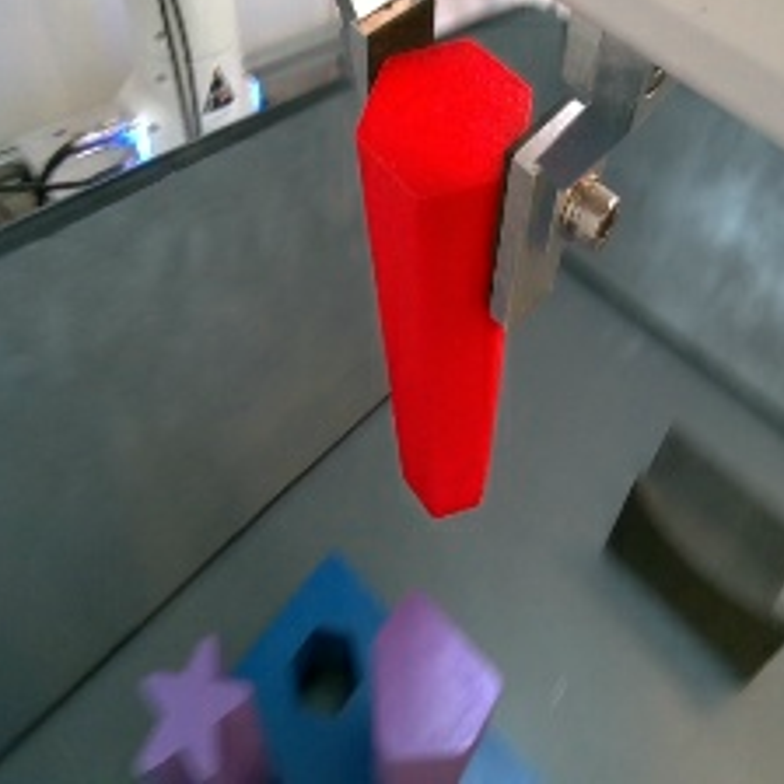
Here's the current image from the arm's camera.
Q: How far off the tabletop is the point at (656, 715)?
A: 0.0 centimetres
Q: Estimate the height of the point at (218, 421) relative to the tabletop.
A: 5.8 centimetres
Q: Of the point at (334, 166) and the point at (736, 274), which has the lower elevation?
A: the point at (736, 274)
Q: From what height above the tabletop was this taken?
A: 38.9 centimetres
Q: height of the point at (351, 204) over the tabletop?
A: 11.3 centimetres
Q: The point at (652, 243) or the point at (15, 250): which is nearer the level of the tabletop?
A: the point at (652, 243)
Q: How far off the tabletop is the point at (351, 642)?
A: 4.6 centimetres
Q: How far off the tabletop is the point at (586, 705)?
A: 0.0 centimetres
